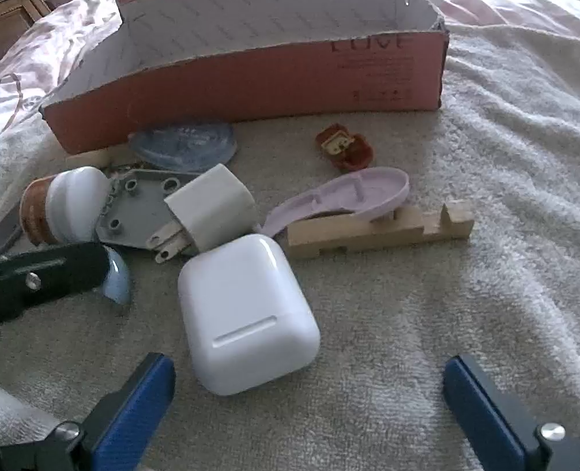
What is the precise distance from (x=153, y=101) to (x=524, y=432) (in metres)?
0.226

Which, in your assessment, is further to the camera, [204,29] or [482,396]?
[204,29]

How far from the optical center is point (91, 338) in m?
0.135

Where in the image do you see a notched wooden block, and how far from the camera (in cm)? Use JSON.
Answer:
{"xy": [379, 228], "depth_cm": 13.3}

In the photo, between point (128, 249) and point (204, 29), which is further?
point (204, 29)

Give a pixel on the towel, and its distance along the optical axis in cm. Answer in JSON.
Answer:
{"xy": [523, 211], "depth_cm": 13.8}

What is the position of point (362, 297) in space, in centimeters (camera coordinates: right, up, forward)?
(2.7, -2.3, 12.7)

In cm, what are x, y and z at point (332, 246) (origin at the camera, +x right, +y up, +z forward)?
(1.7, -0.4, 13.7)

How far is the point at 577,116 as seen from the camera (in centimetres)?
17.8

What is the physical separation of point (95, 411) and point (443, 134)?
7.86 inches

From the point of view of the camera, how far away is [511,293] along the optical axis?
0.115 m

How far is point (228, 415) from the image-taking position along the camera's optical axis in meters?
0.107

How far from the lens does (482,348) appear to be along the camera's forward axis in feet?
0.347

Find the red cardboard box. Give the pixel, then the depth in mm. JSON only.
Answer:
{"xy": [264, 84], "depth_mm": 177}

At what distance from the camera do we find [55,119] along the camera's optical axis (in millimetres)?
204

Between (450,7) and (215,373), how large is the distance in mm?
442

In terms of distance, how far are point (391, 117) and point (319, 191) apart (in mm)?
77

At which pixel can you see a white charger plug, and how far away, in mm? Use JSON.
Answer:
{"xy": [212, 211], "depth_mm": 132}

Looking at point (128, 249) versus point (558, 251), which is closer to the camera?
point (558, 251)

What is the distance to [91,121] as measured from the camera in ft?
0.671

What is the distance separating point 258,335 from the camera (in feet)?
0.341

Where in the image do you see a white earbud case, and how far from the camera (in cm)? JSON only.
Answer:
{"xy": [247, 315], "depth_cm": 10.9}
